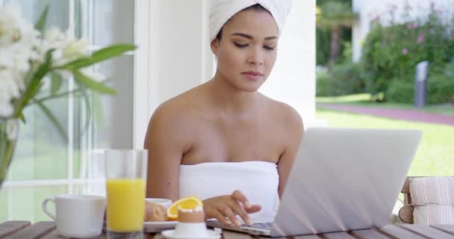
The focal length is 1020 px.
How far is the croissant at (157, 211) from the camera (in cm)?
186.9
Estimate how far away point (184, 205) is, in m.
1.851
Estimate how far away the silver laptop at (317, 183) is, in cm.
182.5
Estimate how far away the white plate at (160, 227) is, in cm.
184.7
